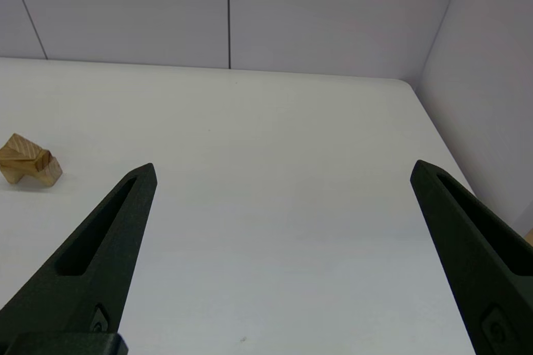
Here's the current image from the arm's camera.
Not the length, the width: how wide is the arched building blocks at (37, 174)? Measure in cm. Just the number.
7.7
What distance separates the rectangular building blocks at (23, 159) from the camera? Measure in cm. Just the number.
40.6
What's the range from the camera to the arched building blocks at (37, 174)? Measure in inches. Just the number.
16.3
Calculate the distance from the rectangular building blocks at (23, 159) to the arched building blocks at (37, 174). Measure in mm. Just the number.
24
